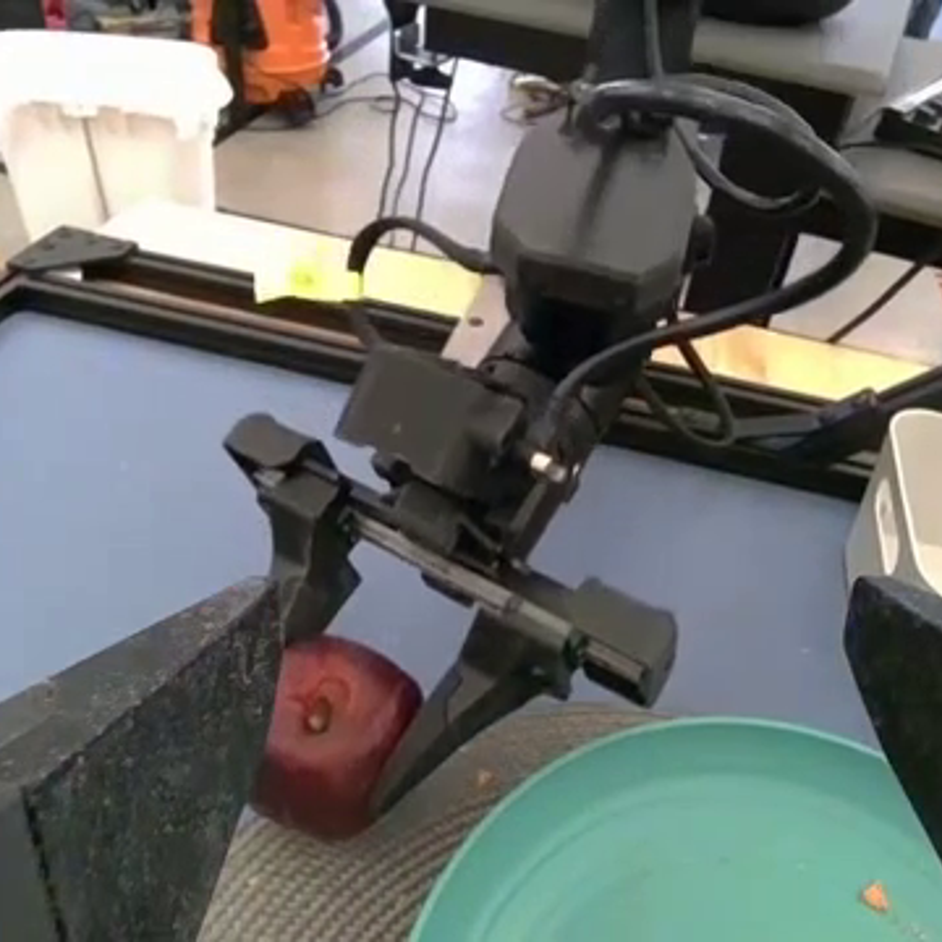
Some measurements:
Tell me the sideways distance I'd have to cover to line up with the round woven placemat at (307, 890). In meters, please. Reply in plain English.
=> From here, 0.075 meters left.
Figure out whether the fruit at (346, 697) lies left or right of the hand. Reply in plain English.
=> Left.
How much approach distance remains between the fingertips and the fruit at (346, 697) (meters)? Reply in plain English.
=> Approx. 0.139 meters.
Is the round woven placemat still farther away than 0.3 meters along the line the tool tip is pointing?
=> No.
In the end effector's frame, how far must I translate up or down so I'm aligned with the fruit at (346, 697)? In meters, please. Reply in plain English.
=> Move 0.106 meters down.
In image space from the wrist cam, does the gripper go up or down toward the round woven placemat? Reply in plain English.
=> Down, in the camera frame.
